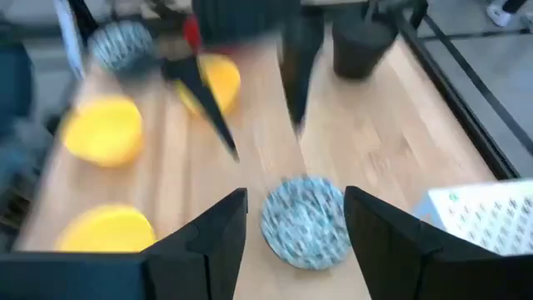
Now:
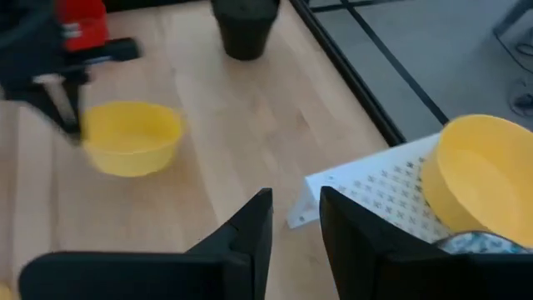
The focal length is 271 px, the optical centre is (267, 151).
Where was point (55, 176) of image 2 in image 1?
[189, 157]
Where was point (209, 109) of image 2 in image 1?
[317, 121]
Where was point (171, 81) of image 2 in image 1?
hidden
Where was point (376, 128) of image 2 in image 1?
[485, 163]
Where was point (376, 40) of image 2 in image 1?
[471, 74]
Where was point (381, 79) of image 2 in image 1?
hidden
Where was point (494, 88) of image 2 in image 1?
out of view
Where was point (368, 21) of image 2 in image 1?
[463, 54]
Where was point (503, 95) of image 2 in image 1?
out of view
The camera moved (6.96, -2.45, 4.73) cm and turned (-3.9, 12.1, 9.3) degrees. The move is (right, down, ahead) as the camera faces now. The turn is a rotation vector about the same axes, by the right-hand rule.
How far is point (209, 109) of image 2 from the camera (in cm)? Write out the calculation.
Match in image 1: (317, 121)
Lens distortion: small
Without the rotation = (317, 121) rotated by (3.9, -12.1, -9.3) degrees = (253, 100)
Parallax in x = 253 - 209 = 44 px
Pixels from centre = 253 - 267 = -14 px
Depth = (focal length * move right - pixels from centre * move ahead) / parallax = (271 * 6.96 - (-14) * 4.73) / 44 = (1886.16 - (-66.22)) / 44 = 1952.38 / 44 = 44.4 cm
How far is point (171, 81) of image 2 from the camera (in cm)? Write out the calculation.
Match in image 1: hidden, so can't triangulate
Depth by eye ~ 47.0 cm
